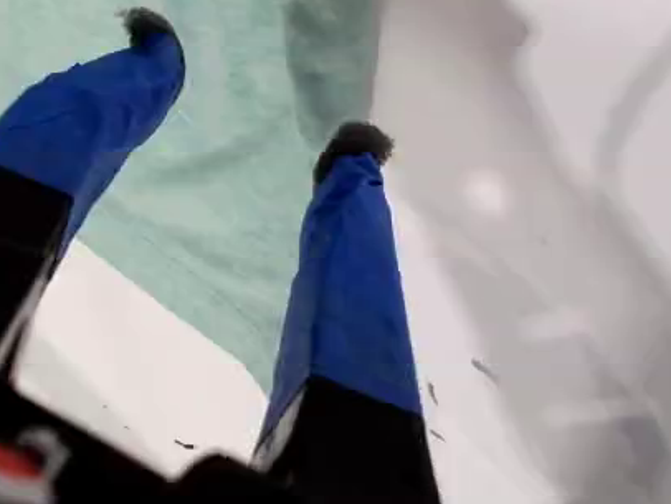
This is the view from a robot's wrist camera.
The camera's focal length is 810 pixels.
The distance from the camera to the point at x=478, y=291 is 26.0 cm.
In the depth comparison of the point at x=571, y=48 and the point at x=552, y=351, the closer one is the point at x=571, y=48.
Judging by eye, the point at x=594, y=290 is 24.2 cm from the camera.
The distance from the camera to the point at x=566, y=493 is 27.8 cm.
